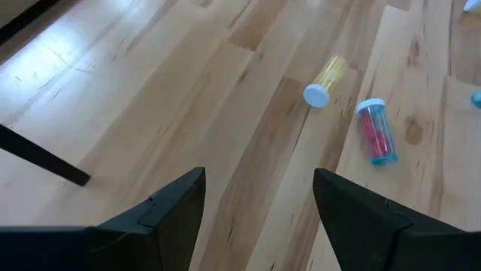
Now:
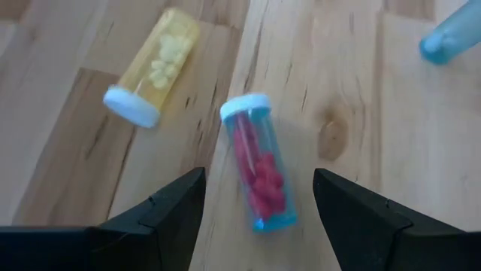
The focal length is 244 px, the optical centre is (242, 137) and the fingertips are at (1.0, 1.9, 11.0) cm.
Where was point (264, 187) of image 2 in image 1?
[380, 142]
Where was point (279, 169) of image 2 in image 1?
[387, 137]
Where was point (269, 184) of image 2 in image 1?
[382, 141]
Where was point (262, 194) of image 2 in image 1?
[379, 144]
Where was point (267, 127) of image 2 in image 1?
[379, 119]
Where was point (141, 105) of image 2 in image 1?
[326, 93]
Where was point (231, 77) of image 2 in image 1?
[359, 93]
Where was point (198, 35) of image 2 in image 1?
[345, 70]
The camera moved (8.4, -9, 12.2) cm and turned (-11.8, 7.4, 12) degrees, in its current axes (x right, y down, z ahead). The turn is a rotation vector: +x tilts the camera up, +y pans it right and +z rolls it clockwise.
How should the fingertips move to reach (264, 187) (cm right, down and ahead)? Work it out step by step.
Same point in image 1: (380, 142)
Lens distortion: small
Corrected for the turn = (380, 142) rotated by (11.8, -7.4, -12) degrees = (337, 68)
Parallax in y = 68 - 187 = -119 px
Pixels from centre = 68 - 137 = -69 px
Depth = (focal length * move down - pixels from centre * move ahead) / parallax = (244 * (-9) - (-69) * 12.2) / (-119) = (-2196 - (-841.8)) / (-119) = -1354.2 / (-119) = 11.4 cm
Right of the camera = (x - centre x) * depth / focal length = (264 - 242) * 11.4 / 244 = 1.0 cm
Down from the camera = (y - centre y) * depth / focal length = (187 - 137) * 11.4 / 244 = 2.3 cm
Offset = (right, down, depth) - fingertips = (1.0, 2.3, 11.4) - (1.0, 1.9, 11.0) = (0.0, 0.4, 0.4) cm
Would the fingertips close on that exact spot? yes
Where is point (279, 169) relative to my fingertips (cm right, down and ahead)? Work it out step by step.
Same point in image 1: (387, 137)
Lens distortion: small
Corrected for the turn = (387, 137) rotated by (11.8, -7.4, -12) degrees = (343, 62)
Parallax in y = 62 - 169 = -107 px
Pixels from centre = 62 - 137 = -75 px
Depth = (focal length * move down - pixels from centre * move ahead) / parallax = (244 * (-9) - (-75) * 12.2) / (-107) = (-2196 - (-915)) / (-107) = -1281 / (-107) = 12.0 cm
Right of the camera = (x - centre x) * depth / focal length = (279 - 242) * 12.0 / 244 = 1.8 cm
Down from the camera = (y - centre y) * depth / focal length = (169 - 137) * 12.0 / 244 = 1.6 cm
Offset = (right, down, depth) - fingertips = (1.8, 1.6, 12.0) - (1.0, 1.9, 11.0) = (0.8, -0.3, 1.0) cm
Would the fingertips close on that exact spot? maybe
